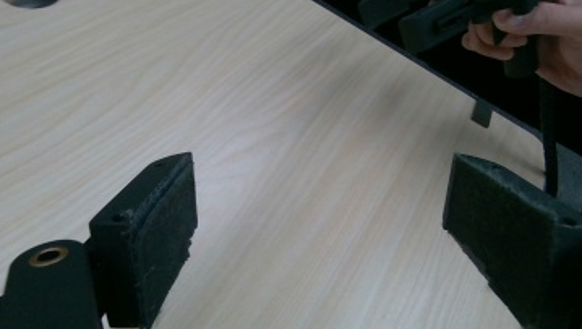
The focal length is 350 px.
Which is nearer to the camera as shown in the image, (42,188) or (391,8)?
(42,188)

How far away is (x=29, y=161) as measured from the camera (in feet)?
0.792

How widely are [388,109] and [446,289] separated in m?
0.184

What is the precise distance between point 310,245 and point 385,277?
0.060m

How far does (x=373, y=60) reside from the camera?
41.3cm

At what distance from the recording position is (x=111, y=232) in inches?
2.52

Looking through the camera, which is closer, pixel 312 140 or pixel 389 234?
pixel 389 234

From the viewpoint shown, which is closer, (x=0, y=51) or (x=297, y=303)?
(x=297, y=303)

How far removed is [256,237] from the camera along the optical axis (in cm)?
25.3

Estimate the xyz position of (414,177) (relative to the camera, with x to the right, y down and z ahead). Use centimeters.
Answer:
(11.4, 1.2, 32.5)

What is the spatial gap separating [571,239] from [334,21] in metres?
0.422

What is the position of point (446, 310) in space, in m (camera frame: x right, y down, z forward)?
(0.114, 0.106, 0.259)

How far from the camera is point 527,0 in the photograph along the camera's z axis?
0.212 meters

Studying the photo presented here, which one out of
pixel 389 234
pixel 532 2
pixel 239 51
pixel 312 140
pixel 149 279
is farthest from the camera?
pixel 239 51

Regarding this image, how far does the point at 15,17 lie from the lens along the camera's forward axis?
312mm

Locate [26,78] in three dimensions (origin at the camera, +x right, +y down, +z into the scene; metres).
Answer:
(-0.212, -0.069, 0.278)

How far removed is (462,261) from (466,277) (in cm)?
1.3

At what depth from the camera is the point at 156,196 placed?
0.075 meters

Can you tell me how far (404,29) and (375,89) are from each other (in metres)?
0.163

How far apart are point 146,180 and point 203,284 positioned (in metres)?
0.166

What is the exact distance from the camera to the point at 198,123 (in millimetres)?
296

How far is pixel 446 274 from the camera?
27.6 cm

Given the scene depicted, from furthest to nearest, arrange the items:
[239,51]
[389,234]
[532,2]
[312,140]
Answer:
[239,51] > [312,140] > [389,234] > [532,2]
